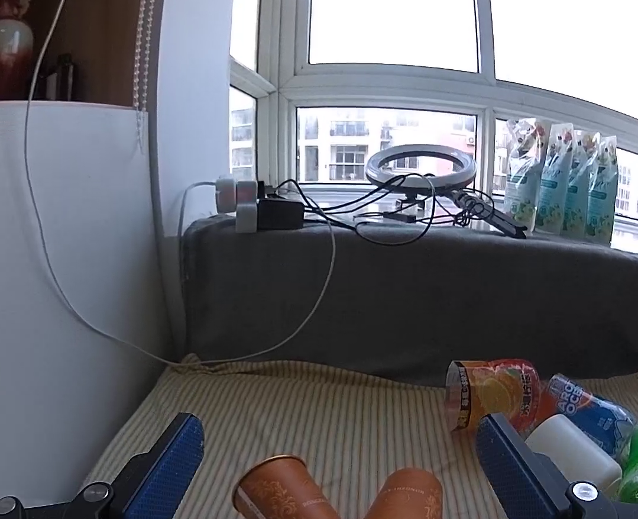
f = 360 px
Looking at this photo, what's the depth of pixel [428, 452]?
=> Approximately 34.0 cm.
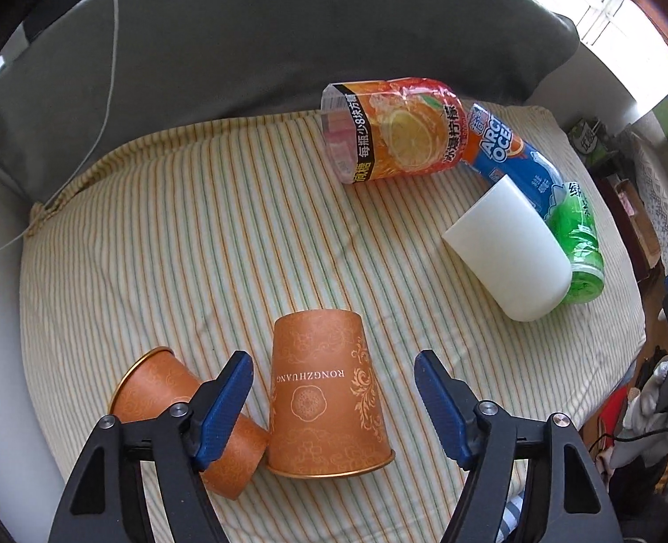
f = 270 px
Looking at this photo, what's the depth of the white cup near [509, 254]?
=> Approximately 15.7 cm.
